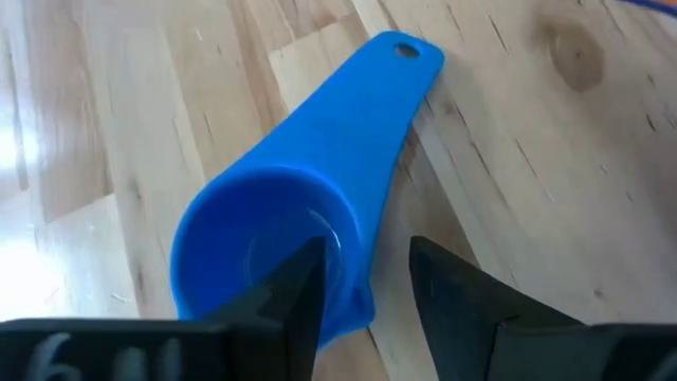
**Question:** How far up or down in the gripper frame must the TCP shift to be aligned with the blue measuring cup located at column 302, row 191 in metres? Count up as positive.
**Answer:** 0.017

**Question:** How far away does the blue measuring cup located at column 302, row 191 sit from the point where this was shot in metres?
**Answer:** 0.115

**Question:** Lateral offset direction of the blue measuring cup located at column 302, row 191 relative to the TCP: left or right?
**Answer:** left

